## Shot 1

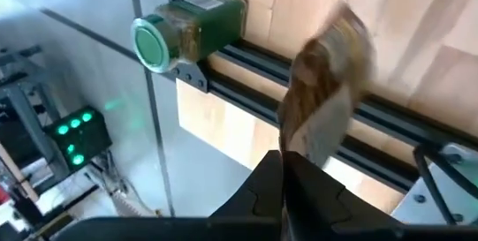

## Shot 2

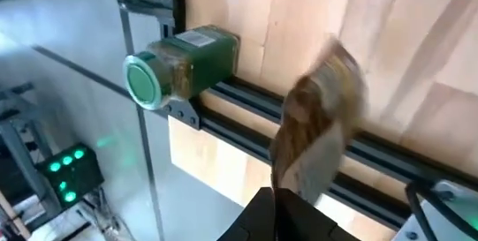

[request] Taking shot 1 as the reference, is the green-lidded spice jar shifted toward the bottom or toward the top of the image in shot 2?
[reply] Toward the bottom
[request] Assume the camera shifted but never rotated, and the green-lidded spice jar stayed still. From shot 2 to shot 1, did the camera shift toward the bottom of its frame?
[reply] Yes
